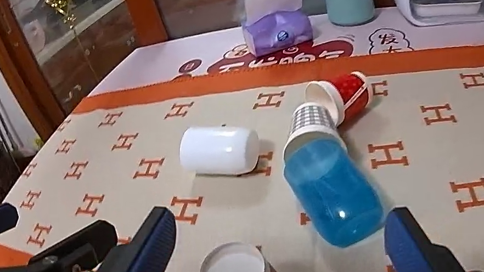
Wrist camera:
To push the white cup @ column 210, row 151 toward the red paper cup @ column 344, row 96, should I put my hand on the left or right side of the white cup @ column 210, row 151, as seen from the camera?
Left
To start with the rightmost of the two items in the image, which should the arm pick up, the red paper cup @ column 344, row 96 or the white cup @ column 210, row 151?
The red paper cup
